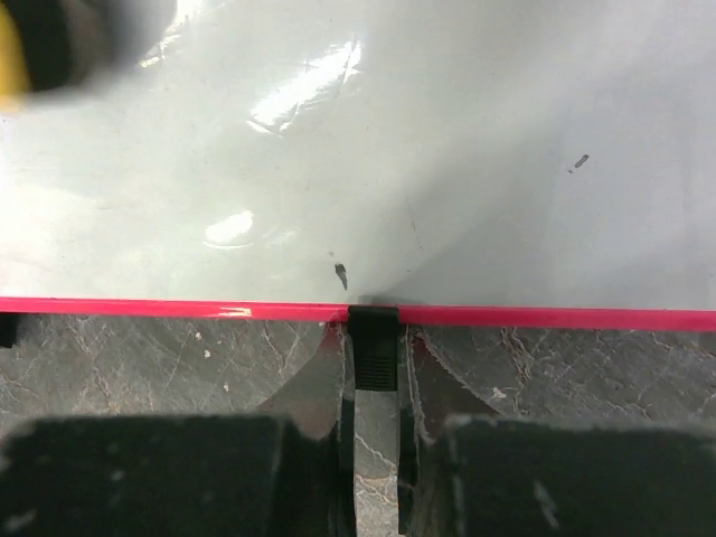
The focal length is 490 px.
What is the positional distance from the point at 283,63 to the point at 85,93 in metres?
0.05

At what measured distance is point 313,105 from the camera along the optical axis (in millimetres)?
105

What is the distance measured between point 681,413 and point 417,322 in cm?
8.0

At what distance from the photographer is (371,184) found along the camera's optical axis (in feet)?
0.36

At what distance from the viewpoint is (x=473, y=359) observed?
14.8cm

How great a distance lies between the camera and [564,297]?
0.11m

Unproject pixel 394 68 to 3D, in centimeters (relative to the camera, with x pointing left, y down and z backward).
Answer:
(-0.8, -4.1, -9.8)

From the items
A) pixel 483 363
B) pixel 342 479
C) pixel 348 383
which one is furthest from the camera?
pixel 483 363

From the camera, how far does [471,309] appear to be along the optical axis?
0.12 m

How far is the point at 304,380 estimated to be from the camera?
0.09 meters

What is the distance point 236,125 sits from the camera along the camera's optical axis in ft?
0.36

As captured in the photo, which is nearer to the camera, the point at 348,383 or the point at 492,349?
the point at 348,383

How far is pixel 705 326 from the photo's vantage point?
4.33 inches

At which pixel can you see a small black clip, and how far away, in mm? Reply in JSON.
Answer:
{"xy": [373, 324], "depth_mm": 128}

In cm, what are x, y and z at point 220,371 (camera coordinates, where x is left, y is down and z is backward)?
(4.8, 3.6, -17.3)

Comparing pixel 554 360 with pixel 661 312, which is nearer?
pixel 661 312

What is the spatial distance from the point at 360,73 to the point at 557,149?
4.4 centimetres

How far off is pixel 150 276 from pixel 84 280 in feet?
0.08
